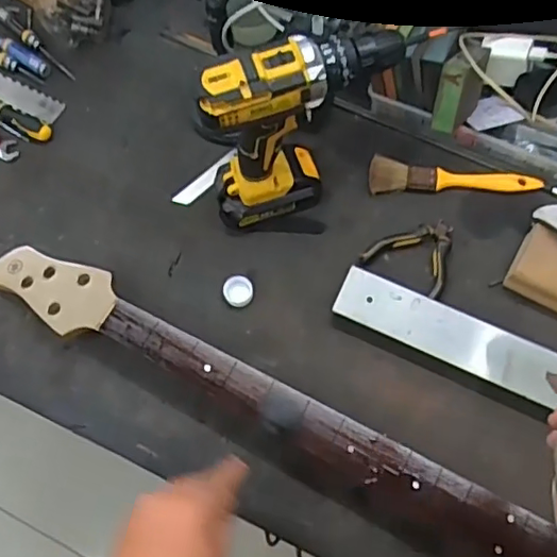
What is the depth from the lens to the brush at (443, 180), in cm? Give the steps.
Edge pixels: (368, 180), (542, 180)
Real size parallel to the image plane: about 19.7 cm
Size in the image = 542 - 368 = 174 px
Focal length: about 610 px
Depth = focal length * real size / size in the image = 610 * 19.7 / 174 = 69.1 cm
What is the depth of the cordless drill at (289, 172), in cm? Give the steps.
Edge pixels: (205, 67), (391, 66)
Real size parallel to the image plane: about 18.6 cm
Size in the image = sqrt((391 - 205)^2 + (67 - 66)^2) = 186 px
Depth = focal length * real size / size in the image = 610 * 18.6 / 186 = 61.0 cm
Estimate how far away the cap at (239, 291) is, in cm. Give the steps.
Edge pixels: (237, 274), (237, 308)
Real size parallel to the image plane: about 3.6 cm
Size in the image = 308 - 274 = 34 px
Depth = focal length * real size / size in the image = 610 * 3.6 / 34 = 64.6 cm
